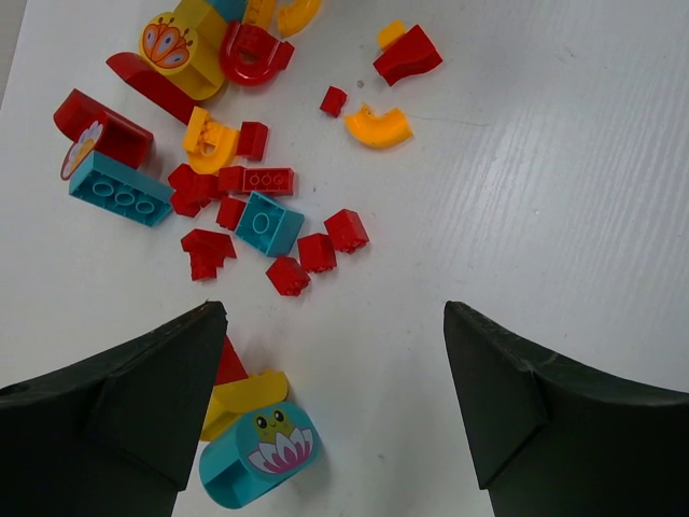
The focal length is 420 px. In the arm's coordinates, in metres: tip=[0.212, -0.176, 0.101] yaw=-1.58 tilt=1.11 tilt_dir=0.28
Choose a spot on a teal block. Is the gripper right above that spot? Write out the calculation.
Teal block: pixel (101, 182)
Going straight down, the gripper lands at: (422, 314)
Error right in the image: about -0.207 m
Error up in the image: about 0.094 m
Image right, in the arm's axes = (cos(yaw), sin(yaw)) = (cos(-1.58), sin(-1.58)) = (-0.009, -1.000)
Image up, in the arm's axes = (-sin(yaw), cos(yaw)) = (1.000, -0.009)
Move = error right * image right + error up * image up = -0.207 * (-0.009, -1.000) + 0.094 * (1.000, -0.009) = (0.096, 0.206) m
Goal = tip + move = (0.212, -0.176) + (0.096, 0.206) = (0.308, 0.030) m
Distance to move = sqrt(0.096^2 + 0.206^2) = 0.227 m
Lined up (within 0.02 m)? 0.227 >= 0.02, so no
